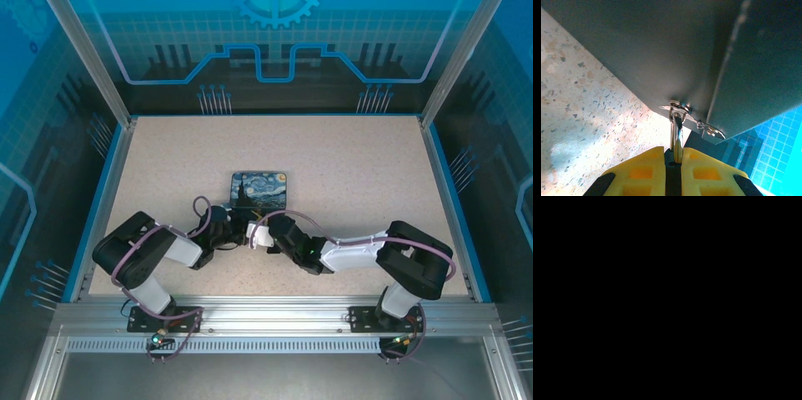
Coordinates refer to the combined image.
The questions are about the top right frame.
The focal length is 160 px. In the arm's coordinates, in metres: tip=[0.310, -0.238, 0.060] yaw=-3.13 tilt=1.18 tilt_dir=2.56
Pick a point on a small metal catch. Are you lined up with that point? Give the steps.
Small metal catch: at (679, 107)
Where the gripper would land if lowered straight down: (606, 120)
Gap right in the image ≈ 0.017 m
Gap up in the image ≈ 0.027 m
Image right, in the arm's axes = (cos(yaw), sin(yaw)) = (cos(-3.13), sin(-3.13)) = (-1.000, -0.012)
Image up, in the arm's axes = (-sin(yaw), cos(yaw)) = (0.012, -1.000)
Move = gap right × image right + gap up × image up = 0.017 × (-1.000, -0.012) + 0.027 × (0.012, -1.000) = (-0.017, -0.027) m
Target = tip + move = (0.310, -0.238) + (-0.017, -0.027) = (0.293, -0.265) m
Length of the move = √((-0.017)² + (-0.027)²) = 0.032 m
Lined up (within 0.02 m)? 0.032 ≥ 0.02, so no
